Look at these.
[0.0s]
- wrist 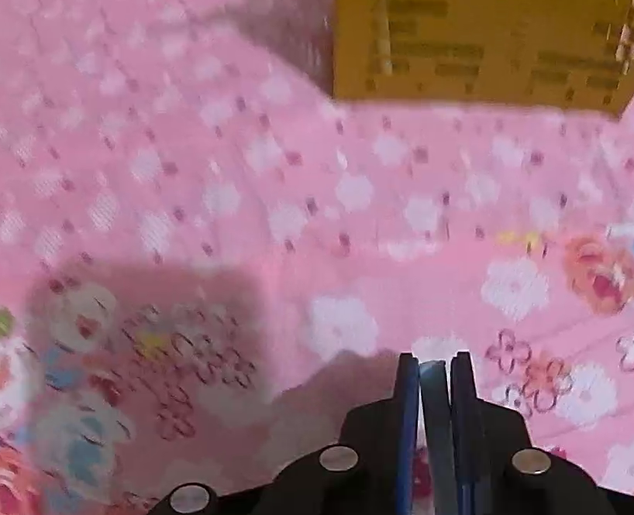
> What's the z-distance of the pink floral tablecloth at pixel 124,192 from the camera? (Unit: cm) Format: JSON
{"estimate_cm": 19.3}
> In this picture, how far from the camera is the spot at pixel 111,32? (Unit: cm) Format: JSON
{"estimate_cm": 24.7}
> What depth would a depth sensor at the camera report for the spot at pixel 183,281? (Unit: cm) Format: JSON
{"estimate_cm": 17.4}
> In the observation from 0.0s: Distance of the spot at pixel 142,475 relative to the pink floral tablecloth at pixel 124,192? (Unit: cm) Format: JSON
{"estimate_cm": 11.3}
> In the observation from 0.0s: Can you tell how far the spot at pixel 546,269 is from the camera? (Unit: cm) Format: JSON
{"estimate_cm": 17.0}
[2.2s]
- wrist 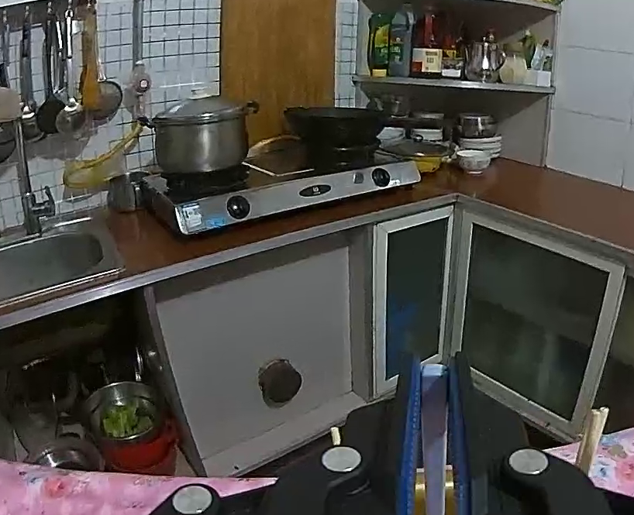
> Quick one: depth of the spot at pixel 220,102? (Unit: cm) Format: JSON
{"estimate_cm": 112.9}
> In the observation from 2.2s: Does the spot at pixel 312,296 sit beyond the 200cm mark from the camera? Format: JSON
{"estimate": false}
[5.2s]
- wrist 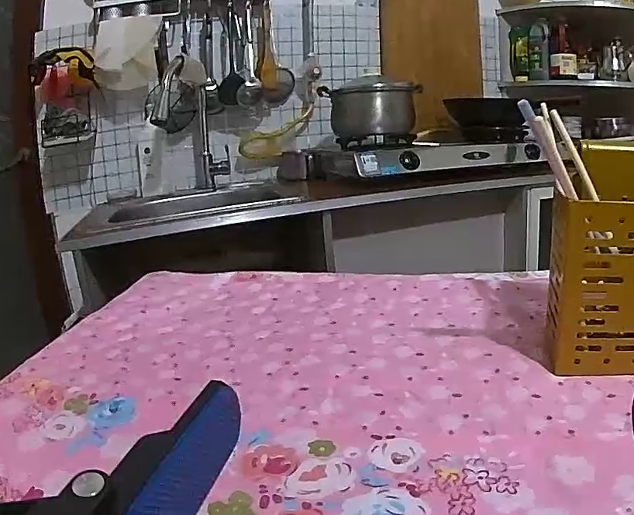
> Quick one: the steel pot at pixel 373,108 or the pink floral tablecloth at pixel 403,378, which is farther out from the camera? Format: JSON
{"estimate": "steel pot"}
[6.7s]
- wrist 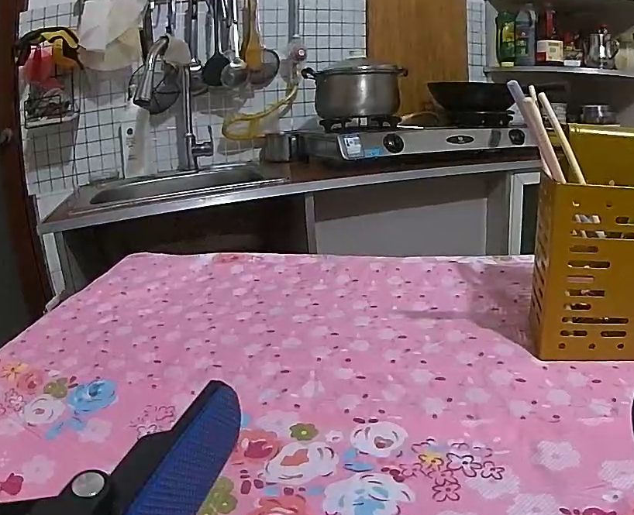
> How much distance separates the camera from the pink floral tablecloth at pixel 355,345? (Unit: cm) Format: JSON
{"estimate_cm": 35.6}
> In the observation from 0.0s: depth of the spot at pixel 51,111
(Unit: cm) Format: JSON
{"estimate_cm": 21.9}
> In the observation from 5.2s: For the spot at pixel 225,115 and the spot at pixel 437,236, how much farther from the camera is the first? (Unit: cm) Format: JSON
{"estimate_cm": 22.1}
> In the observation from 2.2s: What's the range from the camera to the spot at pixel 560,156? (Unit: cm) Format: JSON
{"estimate_cm": 162.0}
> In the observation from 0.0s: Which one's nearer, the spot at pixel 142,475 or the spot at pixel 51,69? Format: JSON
{"estimate": "spot at pixel 142,475"}
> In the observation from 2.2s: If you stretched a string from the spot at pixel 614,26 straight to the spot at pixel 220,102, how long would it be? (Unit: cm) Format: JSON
{"estimate_cm": 132.1}
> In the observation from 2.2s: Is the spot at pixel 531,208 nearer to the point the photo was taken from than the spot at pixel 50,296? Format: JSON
{"estimate": false}
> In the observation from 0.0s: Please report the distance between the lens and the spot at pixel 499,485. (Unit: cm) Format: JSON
{"estimate_cm": 6.6}
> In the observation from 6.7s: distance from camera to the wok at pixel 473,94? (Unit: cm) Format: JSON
{"estimate_cm": 138.5}
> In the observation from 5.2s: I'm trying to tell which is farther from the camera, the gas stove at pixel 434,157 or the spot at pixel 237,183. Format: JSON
{"estimate": "spot at pixel 237,183"}
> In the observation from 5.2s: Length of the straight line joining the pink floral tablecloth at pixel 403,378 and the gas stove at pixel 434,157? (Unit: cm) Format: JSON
{"estimate_cm": 98.2}
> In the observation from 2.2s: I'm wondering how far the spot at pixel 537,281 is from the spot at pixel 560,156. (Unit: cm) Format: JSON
{"estimate_cm": 68.2}
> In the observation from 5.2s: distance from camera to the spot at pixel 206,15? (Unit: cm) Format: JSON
{"estimate_cm": 137.3}
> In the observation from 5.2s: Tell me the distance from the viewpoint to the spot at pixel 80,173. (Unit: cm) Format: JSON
{"estimate_cm": 143.7}
